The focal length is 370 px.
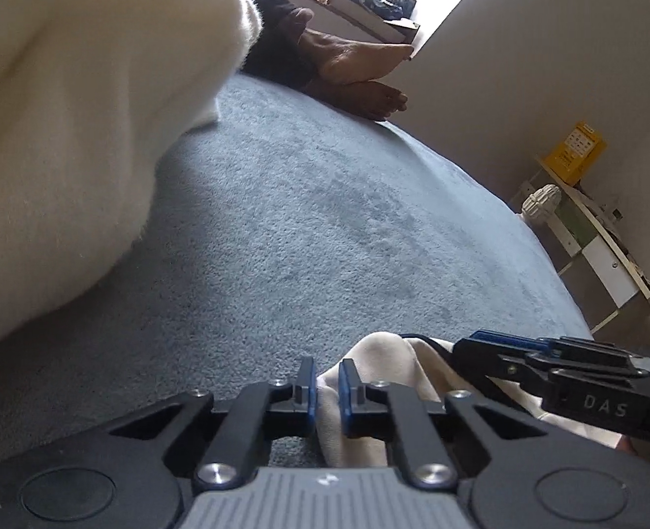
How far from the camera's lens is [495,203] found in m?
0.715

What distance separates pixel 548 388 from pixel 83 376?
0.616ft

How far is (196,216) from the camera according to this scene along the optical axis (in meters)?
0.195

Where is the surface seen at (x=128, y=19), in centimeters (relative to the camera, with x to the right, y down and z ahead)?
(-8.9, -11.3, 12.2)

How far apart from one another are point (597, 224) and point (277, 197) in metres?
1.319

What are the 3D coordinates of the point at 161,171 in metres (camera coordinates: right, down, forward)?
(-0.099, -0.058, 0.205)

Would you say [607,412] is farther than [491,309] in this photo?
No

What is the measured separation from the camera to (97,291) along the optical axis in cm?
13.1

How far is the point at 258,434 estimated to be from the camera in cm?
7.5

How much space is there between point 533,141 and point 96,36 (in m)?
1.631

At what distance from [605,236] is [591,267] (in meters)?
0.128

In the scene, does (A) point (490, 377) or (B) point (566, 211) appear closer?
(A) point (490, 377)

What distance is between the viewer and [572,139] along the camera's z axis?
1234 millimetres

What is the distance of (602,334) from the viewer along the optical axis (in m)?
1.012

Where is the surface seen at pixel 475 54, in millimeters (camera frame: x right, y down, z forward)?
(566, -801, 1145)

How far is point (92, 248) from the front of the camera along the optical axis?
4.95 inches

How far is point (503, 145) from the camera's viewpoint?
1.354 m

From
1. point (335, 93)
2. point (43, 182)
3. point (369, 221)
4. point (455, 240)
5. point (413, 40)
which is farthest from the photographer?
point (413, 40)

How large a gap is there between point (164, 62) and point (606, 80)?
1816 millimetres

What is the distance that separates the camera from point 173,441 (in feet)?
0.219

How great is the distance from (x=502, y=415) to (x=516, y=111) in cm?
154.6

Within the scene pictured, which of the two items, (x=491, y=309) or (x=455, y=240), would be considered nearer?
(x=491, y=309)

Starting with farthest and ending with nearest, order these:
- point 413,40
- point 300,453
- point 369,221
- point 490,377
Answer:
point 413,40 → point 369,221 → point 490,377 → point 300,453
